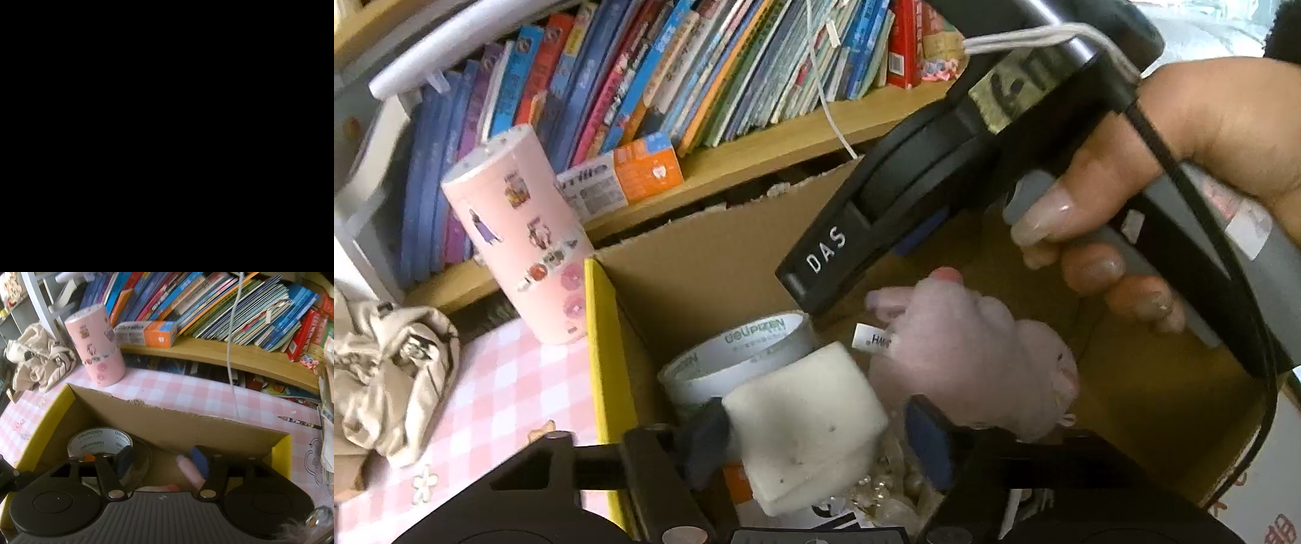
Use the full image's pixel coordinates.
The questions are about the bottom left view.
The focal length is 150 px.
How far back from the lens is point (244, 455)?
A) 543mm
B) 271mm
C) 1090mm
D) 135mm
D
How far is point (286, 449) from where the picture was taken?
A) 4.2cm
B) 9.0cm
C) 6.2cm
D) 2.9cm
B
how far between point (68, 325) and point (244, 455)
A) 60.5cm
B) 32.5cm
B
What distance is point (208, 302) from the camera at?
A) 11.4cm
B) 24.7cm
B
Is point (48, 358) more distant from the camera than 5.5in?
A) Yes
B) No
A
